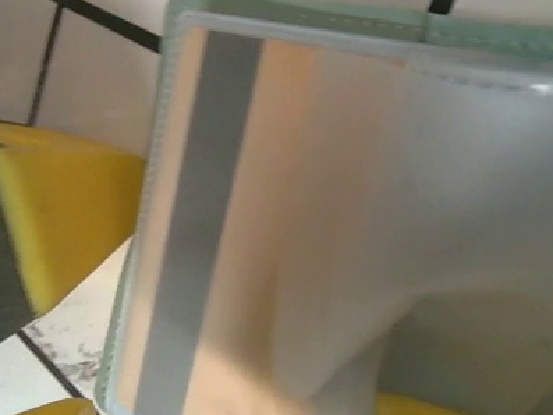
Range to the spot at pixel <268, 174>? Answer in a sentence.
The distance between the camera and the spot at pixel <268, 174> comes out to 4.2in.
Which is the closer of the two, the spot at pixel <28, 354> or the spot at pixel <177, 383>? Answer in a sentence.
Between the spot at pixel <28, 354> and the spot at pixel <177, 383>, the one that comes first in depth is the spot at pixel <177, 383>.
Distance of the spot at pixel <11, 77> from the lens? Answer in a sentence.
Along the camera's viewing axis, the spot at pixel <11, 77> is 6.3in out.
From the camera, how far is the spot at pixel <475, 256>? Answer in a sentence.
The z-distance from the camera to the spot at pixel <475, 256> is 3.5in.
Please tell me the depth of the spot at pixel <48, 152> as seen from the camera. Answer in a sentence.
In camera coordinates, the spot at pixel <48, 152> has a depth of 4.2in.
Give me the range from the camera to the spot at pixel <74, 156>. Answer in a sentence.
The picture puts the spot at pixel <74, 156> at a depth of 4.4in.
